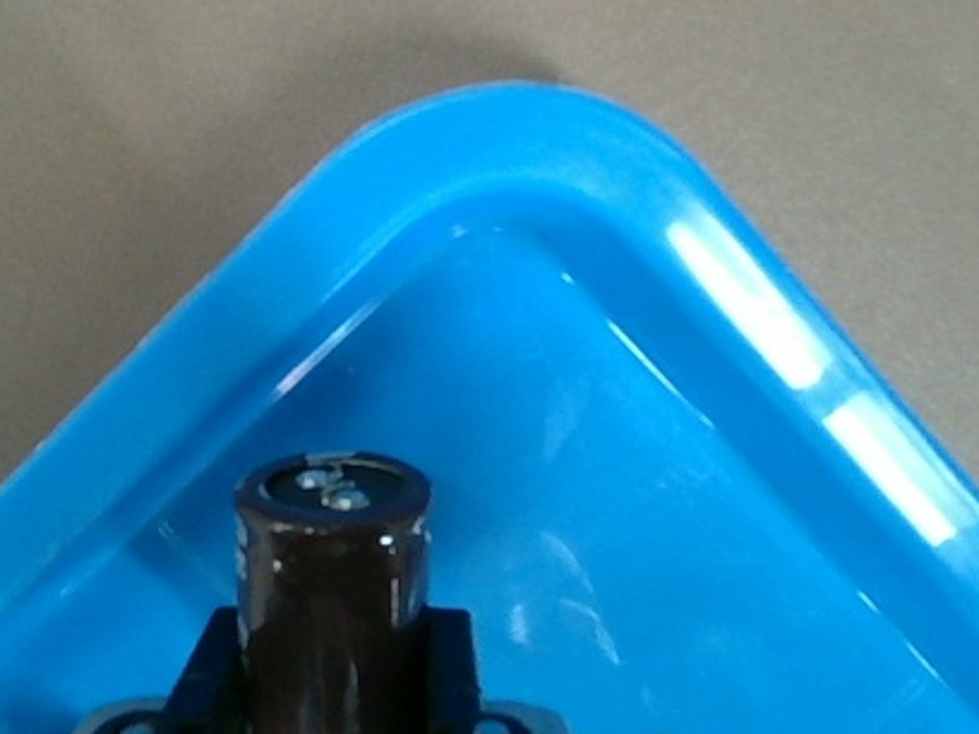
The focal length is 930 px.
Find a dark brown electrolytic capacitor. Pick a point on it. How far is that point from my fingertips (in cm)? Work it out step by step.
Where the fingertips would meet: pixel (338, 695), depth: about 16.4 cm
Dark brown electrolytic capacitor: pixel (327, 646), depth: about 13.2 cm
Forward = object depth - fingertip depth = 13.2 - 16.4 = -3.2 cm
Right of the fingertips: about 0.1 cm
Down from the fingertips: about -1.9 cm
Total distance = sqrt(forward^2 + right^2 + down^2) = sqrt((-3.2)^2 + 0.1^2 + (-1.9)^2) = 3.7 cm
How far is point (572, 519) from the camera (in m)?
0.173
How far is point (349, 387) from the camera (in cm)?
16.6
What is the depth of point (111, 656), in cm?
18.3
